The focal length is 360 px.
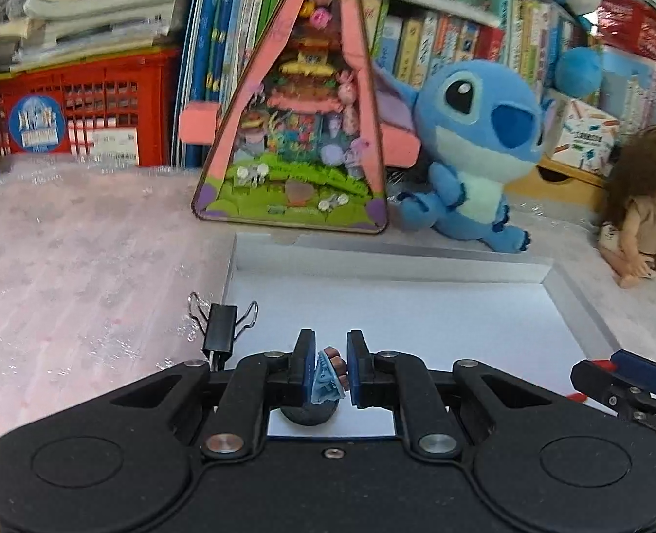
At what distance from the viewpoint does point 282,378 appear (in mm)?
97

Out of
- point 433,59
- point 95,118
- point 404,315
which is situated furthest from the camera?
point 433,59

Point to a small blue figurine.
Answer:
[326, 376]

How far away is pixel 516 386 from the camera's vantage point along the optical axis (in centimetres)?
8.1

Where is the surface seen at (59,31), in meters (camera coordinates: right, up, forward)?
(-0.294, 0.248, 0.247)

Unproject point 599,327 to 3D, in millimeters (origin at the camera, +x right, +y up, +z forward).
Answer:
(236, -57, 248)

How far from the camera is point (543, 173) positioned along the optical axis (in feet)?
1.409

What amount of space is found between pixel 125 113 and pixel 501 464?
429 millimetres

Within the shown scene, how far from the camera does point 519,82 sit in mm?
280

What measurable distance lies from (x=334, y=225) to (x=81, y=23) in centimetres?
35.4

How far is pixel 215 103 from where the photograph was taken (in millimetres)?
325

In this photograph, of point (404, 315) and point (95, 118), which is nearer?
point (404, 315)

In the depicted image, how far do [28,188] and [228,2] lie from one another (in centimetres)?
29.8

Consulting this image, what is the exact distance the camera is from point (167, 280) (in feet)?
0.816

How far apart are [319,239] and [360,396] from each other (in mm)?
185

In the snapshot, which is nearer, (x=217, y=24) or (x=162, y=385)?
(x=162, y=385)

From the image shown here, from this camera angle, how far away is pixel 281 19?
22.0 cm

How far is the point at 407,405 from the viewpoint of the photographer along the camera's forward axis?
0.075 m
